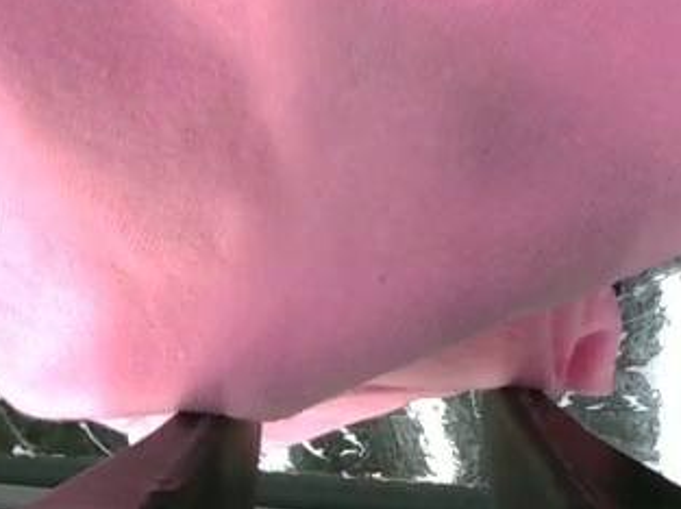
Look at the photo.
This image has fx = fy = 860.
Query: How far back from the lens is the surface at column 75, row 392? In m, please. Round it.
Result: 0.13m
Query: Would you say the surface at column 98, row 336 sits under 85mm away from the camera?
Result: no
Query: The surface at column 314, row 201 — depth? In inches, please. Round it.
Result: 4in
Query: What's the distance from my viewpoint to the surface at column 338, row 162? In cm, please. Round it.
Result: 10cm
